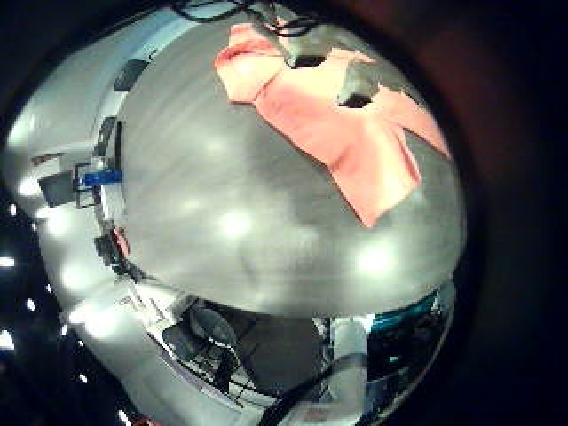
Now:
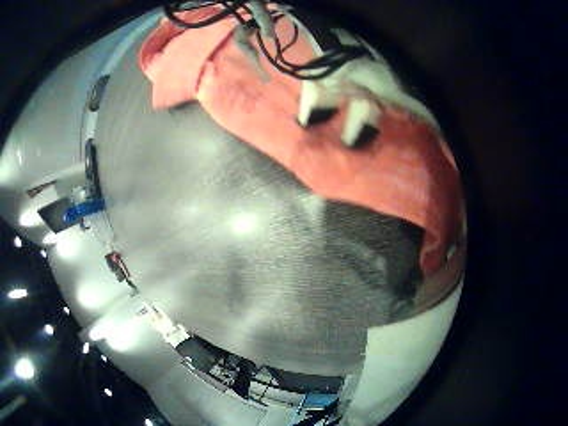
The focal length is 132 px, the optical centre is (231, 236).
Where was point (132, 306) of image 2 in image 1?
[115, 293]
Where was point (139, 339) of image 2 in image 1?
[117, 328]
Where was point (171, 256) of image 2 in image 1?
[211, 210]
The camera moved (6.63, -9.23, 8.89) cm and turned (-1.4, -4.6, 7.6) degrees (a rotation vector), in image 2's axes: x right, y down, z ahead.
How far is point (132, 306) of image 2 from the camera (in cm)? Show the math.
In image 1: (115, 293)
Lens distortion: too large to triangulate
Estimated depth ≈ 329.5 cm
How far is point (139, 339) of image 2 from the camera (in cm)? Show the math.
In image 1: (117, 328)
Lens distortion: too large to triangulate
Estimated depth ≈ 271.4 cm
